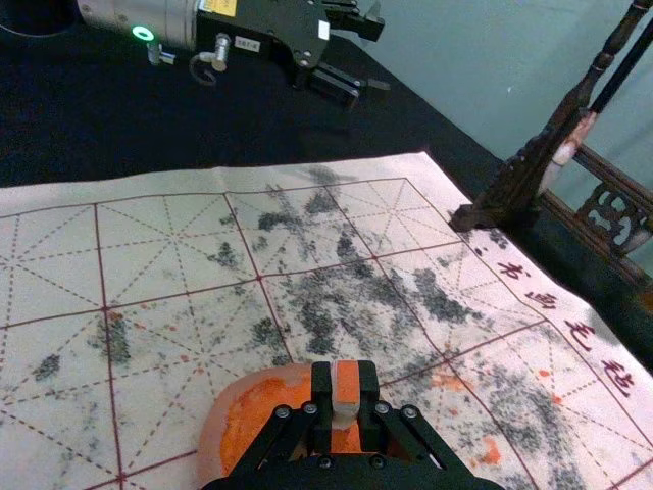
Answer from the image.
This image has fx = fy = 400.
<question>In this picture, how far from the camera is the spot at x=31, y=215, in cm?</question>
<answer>Somewhere near 28.5 cm.</answer>
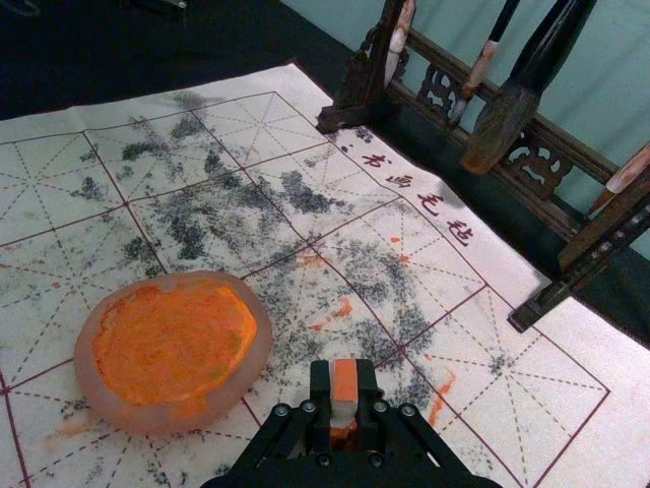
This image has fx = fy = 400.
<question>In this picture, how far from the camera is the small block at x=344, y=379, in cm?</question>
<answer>Somewhere near 14.4 cm.</answer>
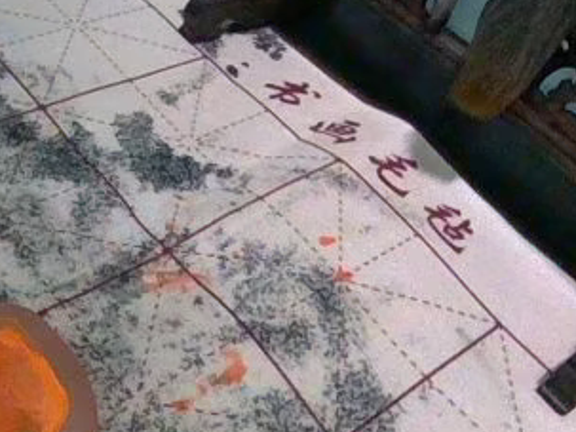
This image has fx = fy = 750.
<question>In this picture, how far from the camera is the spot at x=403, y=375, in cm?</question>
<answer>Somewhere near 28.5 cm.</answer>
